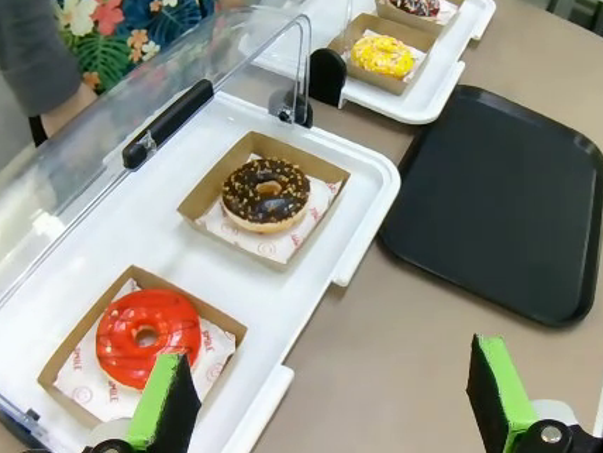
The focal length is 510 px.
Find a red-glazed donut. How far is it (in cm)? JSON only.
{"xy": [164, 315], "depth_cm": 42.1}
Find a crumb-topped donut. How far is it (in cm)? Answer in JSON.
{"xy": [266, 192], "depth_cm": 53.4}
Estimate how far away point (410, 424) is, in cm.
41.5
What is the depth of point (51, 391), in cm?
38.3
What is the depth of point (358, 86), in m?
0.696
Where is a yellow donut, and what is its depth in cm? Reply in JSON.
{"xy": [376, 54], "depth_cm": 71.6}
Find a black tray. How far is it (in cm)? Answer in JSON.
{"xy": [498, 206], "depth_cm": 59.0}
